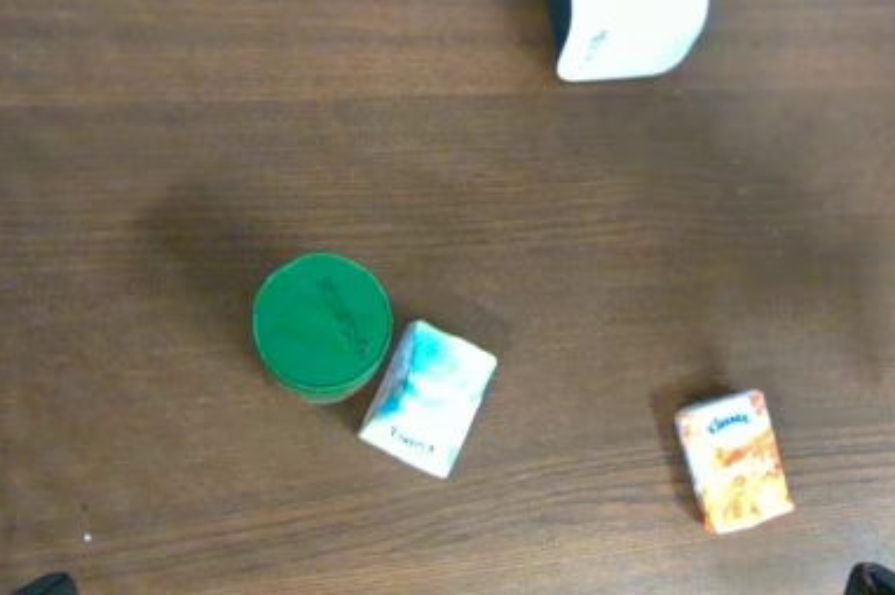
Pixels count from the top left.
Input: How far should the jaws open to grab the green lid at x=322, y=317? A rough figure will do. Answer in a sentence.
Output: To grasp the green lid at x=322, y=317, the gripper must open about 7cm.
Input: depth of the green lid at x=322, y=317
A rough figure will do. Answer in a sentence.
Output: The camera sees the green lid at x=322, y=317 at a depth of 36cm.
